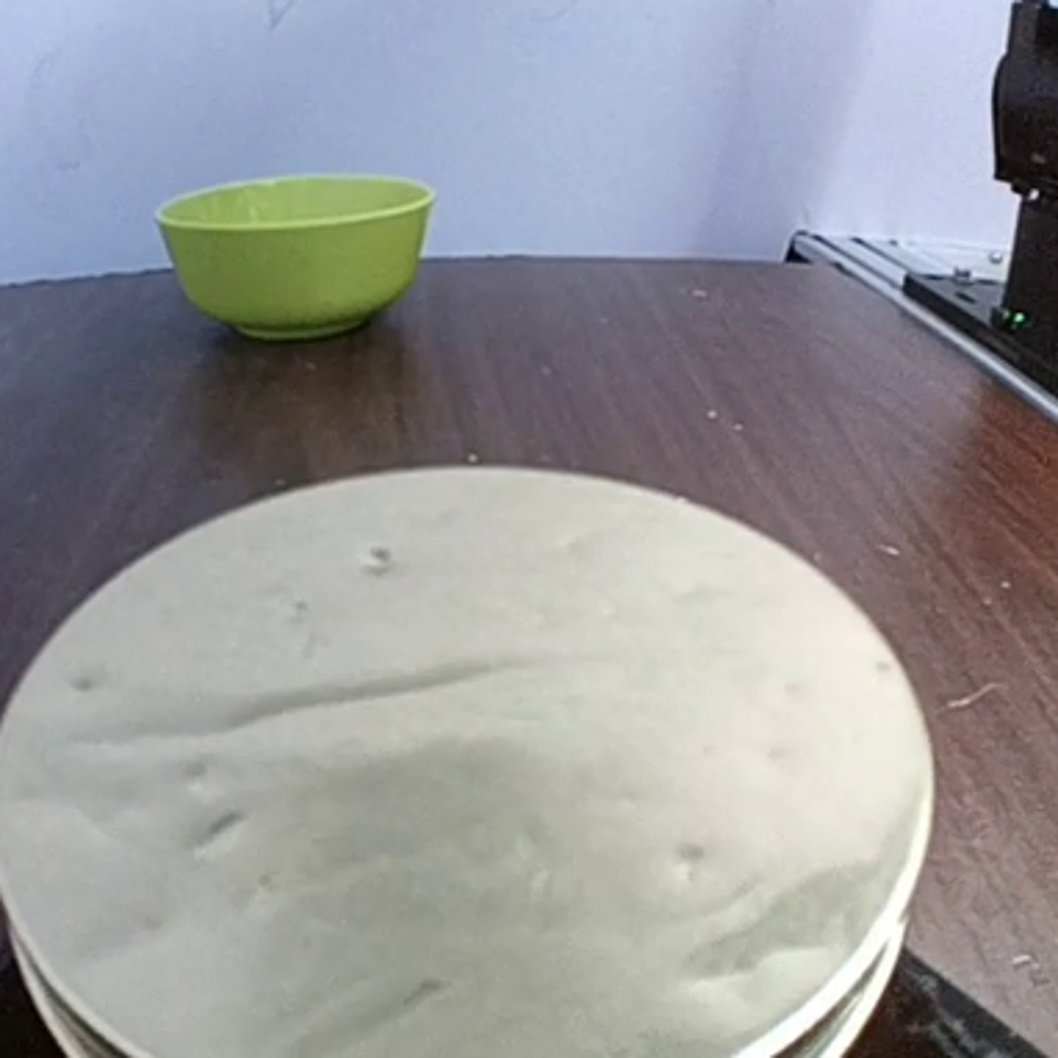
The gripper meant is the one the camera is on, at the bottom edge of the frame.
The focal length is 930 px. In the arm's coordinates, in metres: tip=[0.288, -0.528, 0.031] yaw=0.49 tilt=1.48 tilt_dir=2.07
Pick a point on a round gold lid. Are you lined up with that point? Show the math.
Round gold lid: pixel (444, 810)
Where the gripper would land, going straight down: (448, 1009)
Gap right in the picture ≈ 0.001 m
Gap up in the picture ≈ -0.007 m (as if seen from straight overhead; perspective puts the point's pixel above the landing spot)
Picture right, in the arm's axes = (cos(yaw), sin(yaw)) = (cos(0.49), sin(0.49)) = (0.882, 0.471)
Picture up, in the arm's axes = (-sin(yaw), cos(yaw)) = (-0.471, 0.882)
Move = gap right * picture right + gap up * picture up = 0.001 * (0.882, 0.471) + (-0.007) * (-0.471, 0.882) = (0.004, -0.006) m
Target = tip + move = (0.288, -0.528) + (0.004, -0.006) = (0.292, -0.534) m
Length of the move = sqrt(0.004^2 + (-0.006)^2) = 0.007 m
Lined up (within 0.02 m)? 0.007 < 0.02, so yes
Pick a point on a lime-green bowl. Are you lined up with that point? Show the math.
Lime-green bowl: pixel (300, 256)
Where the gripper would land, going straight down: (448, 1009)
Gap right in the picture ≈ -0.055 m
Gap up in the picture ≈ 0.277 m
Picture right, in the arm's axes = (cos(yaw), sin(yaw)) = (cos(0.49), sin(0.49)) = (0.882, 0.471)
Picture up, in the arm's axes = (-sin(yaw), cos(yaw)) = (-0.471, 0.882)
Move = gap right * picture right + gap up * picture up = -0.055 * (0.882, 0.471) + 0.277 * (-0.471, 0.882) = (-0.179, 0.218) m
Target = tip + move = (0.288, -0.528) + (-0.179, 0.218) = (0.109, -0.310) m
Length of the move = sqrt((-0.179)^2 + 0.218^2) = 0.282 m
Lined up (within 0.02 m)? 0.282 >= 0.02, so no
